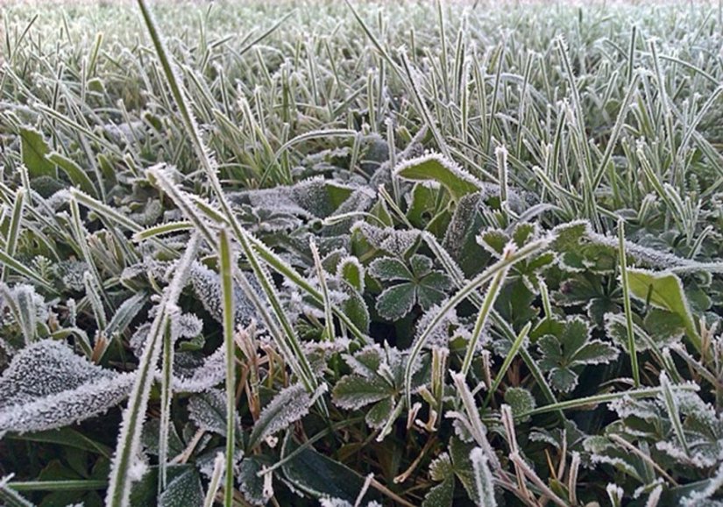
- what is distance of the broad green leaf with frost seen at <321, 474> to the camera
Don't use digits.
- twenty-seven centimetres
